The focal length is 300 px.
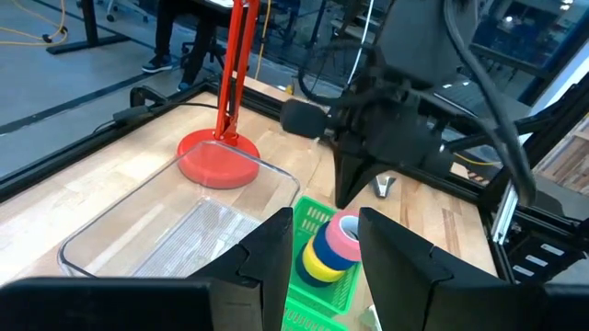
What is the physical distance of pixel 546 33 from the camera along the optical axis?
3110 mm

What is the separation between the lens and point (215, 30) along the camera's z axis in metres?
2.508

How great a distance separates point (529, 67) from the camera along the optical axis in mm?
3277

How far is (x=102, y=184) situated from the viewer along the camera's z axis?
0.447 meters

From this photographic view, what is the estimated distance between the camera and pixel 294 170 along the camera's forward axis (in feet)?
2.019

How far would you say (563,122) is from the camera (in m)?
0.553

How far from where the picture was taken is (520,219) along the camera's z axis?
0.706m

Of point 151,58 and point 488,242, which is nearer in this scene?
point 488,242

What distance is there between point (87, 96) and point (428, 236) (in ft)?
8.541

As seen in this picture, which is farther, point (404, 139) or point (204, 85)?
point (204, 85)

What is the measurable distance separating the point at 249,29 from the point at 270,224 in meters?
0.410

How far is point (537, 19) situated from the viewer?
10.114 ft

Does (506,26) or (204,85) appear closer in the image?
(204,85)

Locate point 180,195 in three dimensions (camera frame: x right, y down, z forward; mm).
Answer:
(-186, 43, 474)

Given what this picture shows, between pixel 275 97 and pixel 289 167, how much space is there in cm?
30.7

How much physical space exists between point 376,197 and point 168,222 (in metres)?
0.403

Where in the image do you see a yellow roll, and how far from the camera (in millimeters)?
[318,263], 383 millimeters

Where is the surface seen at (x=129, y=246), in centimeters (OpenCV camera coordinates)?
(-21.8, 10.1, 38.3)
